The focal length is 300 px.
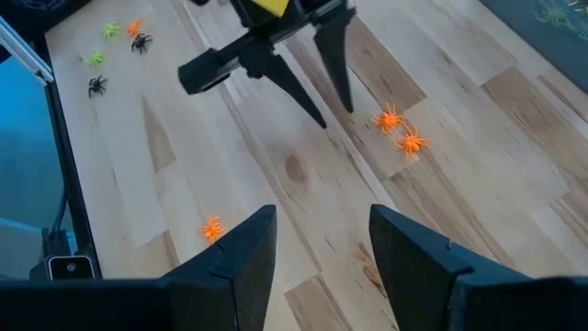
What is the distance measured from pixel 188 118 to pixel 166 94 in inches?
2.14

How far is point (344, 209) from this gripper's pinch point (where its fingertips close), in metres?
0.184

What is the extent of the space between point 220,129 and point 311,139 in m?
0.111

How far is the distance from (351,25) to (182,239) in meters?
0.309

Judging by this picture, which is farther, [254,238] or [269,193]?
[269,193]

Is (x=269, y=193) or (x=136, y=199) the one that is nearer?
(x=269, y=193)

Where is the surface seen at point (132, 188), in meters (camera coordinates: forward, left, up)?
(0.358, 0.201, -0.027)

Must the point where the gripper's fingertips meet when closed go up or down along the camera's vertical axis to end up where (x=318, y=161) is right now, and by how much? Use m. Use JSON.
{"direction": "up", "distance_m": 0.023}

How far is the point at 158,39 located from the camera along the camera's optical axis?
1.377ft

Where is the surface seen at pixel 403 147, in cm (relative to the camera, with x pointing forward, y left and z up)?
(29.1, -10.2, 1.8)

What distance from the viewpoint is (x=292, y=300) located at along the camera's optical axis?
0.908ft

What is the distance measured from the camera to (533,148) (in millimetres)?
262

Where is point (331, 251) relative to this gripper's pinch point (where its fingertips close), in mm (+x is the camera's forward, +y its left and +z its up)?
(171, -20, -62)

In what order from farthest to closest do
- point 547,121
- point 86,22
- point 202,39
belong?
point 86,22
point 202,39
point 547,121

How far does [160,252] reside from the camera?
1.064 feet

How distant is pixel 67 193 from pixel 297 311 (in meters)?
0.329

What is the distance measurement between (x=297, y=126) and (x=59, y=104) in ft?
1.213

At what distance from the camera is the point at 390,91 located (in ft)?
1.020

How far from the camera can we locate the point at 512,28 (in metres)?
0.297

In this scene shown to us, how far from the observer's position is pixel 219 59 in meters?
0.221

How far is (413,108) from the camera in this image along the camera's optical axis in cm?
30.0

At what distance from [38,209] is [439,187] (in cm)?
48.5

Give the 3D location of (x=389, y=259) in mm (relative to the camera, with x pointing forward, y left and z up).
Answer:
(88, -27, -28)

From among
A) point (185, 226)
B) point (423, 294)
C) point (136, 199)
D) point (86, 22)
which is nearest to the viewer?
point (423, 294)

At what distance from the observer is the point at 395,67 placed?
31.7 centimetres

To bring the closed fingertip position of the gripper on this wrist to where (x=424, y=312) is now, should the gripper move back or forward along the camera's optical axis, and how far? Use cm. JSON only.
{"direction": "back", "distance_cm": 3.9}
